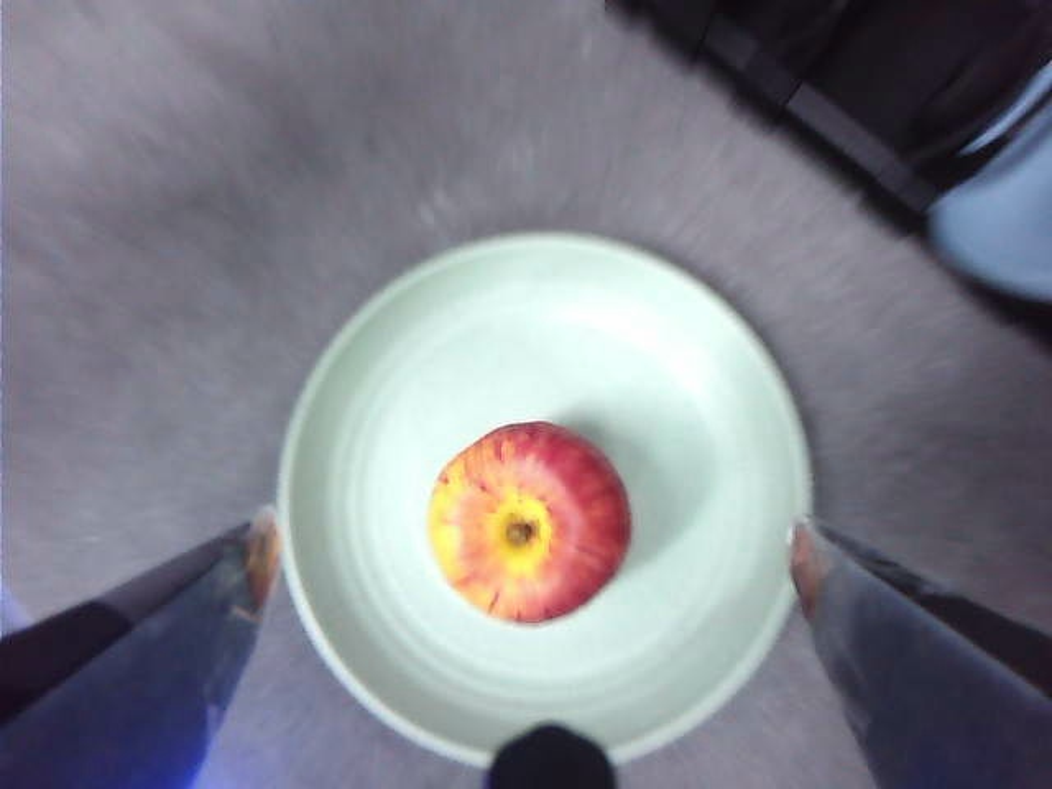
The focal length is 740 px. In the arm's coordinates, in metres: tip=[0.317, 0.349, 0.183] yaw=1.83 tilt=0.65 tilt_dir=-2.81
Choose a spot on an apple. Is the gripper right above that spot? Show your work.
Apple: pixel (531, 520)
Going straight down, the gripper lands at: (550, 564)
Offset right in the image ≈ -0.006 m
Offset up in the image ≈ 0.014 m
Image right, in the arm's axes = (cos(yaw), sin(yaw)) = (cos(1.83), sin(1.83)) = (-0.256, 0.967)
Image up, in the arm's axes = (-sin(yaw), cos(yaw)) = (-0.967, -0.256)
Move = offset right × image right + offset up × image up = -0.006 × (-0.256, 0.967) + 0.014 × (-0.967, -0.256) = (-0.012, -0.009) m
New position = tip + move = (0.317, 0.349) + (-0.012, -0.009) = (0.305, 0.340) m
Length of the move = √((-0.012)² + (-0.009)²) = 0.015 m
Lined up (within 0.02 m)? 0.015 < 0.02, so yes
